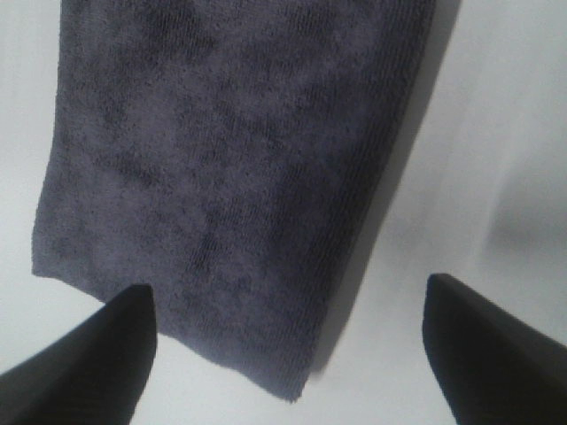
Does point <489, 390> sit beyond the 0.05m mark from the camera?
yes
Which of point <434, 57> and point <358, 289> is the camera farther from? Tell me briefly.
Point <358, 289> is the more distant one.
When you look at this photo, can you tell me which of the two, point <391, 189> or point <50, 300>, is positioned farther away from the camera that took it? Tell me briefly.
I think point <50, 300>.
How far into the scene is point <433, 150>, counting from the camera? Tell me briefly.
About 0.172m.
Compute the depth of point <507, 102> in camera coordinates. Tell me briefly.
About 0.161m.
